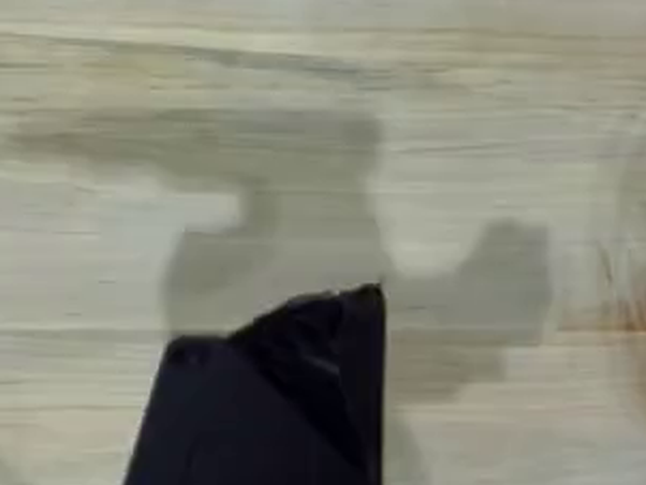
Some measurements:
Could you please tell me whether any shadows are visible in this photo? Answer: Yes, there are.
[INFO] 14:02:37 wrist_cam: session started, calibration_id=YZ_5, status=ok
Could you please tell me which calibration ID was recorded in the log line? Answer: The recorded calibration ID is YZ_5.
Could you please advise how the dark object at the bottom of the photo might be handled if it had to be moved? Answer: Move it slowly and gently, keeping clear of its pointed upper corner in case it is sharp or fragile.
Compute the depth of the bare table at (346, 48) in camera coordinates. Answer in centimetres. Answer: The camera is 39.6 cm from the bare table at (346, 48).
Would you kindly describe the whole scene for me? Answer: A pale surface with horizontal, wood-like streaks fills most of the view, with some brownish-orange marks near the right edge. A dark, angular object reaches in from the bottom, and soft grey shadows spread across the surface around it. The picture is rather blurry.
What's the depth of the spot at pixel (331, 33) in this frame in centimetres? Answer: Maybe 39.5 cm.
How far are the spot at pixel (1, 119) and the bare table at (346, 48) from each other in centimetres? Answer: ~16.8 cm
